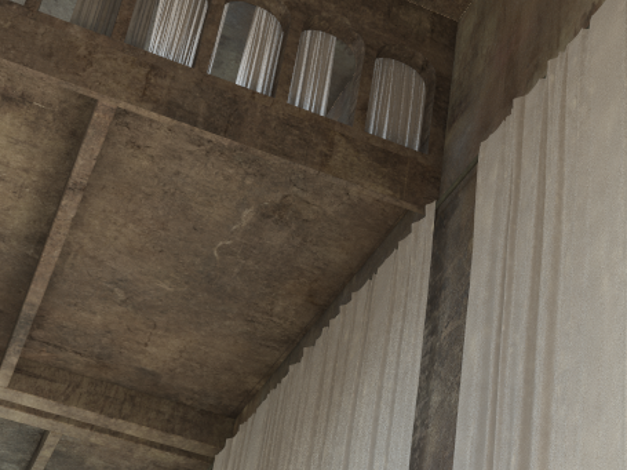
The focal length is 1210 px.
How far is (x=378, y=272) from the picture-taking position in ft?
44.1

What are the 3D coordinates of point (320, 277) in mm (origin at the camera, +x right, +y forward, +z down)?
(89, 15092, 538)

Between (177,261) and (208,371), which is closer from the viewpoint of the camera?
(177,261)

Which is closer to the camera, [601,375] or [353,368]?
[601,375]

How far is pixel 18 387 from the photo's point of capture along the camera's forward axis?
58.5 feet

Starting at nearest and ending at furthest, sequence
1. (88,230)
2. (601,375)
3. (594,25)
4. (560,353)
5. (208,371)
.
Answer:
(601,375)
(560,353)
(594,25)
(88,230)
(208,371)

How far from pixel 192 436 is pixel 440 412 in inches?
328

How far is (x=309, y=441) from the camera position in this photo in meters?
13.7

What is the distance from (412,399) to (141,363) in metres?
7.38

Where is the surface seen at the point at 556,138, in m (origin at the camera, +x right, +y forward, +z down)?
(1.96, 9.77, -0.78)

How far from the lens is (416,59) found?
13833mm

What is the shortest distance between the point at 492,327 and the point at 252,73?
461 cm

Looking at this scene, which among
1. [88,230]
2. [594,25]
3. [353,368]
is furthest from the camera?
[88,230]

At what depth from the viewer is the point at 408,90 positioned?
13.9m

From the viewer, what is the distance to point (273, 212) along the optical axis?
14092 mm

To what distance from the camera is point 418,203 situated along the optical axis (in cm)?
1264

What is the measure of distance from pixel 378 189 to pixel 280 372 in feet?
16.9

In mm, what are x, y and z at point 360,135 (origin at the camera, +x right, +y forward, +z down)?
(497, 12807, -1037)

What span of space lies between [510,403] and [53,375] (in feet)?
34.6

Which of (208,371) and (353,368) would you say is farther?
(208,371)

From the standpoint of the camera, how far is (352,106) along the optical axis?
13156 mm

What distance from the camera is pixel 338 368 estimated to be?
13624 millimetres

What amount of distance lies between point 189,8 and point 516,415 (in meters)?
6.49
